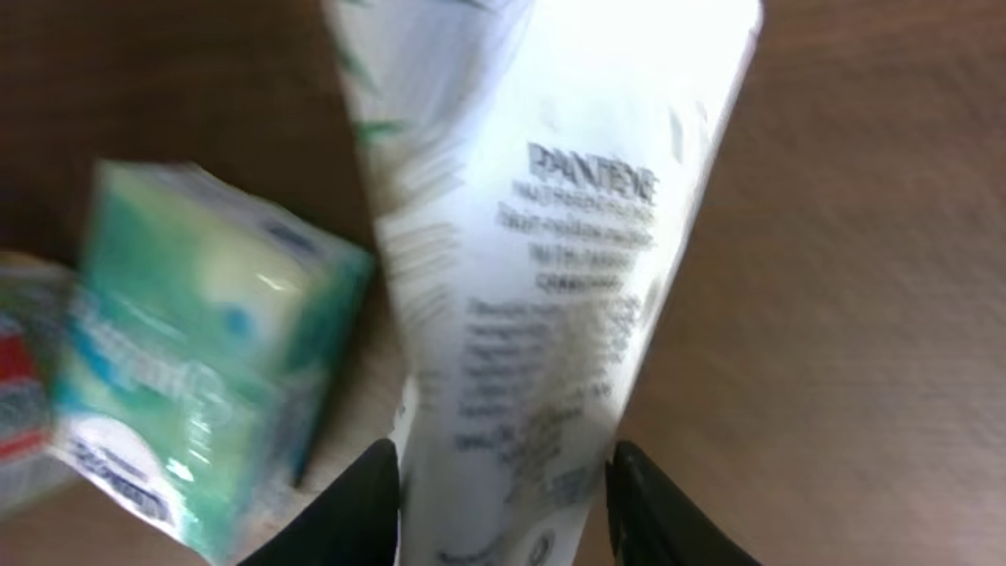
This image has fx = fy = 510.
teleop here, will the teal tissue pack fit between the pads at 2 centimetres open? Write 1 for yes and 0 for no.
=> 0
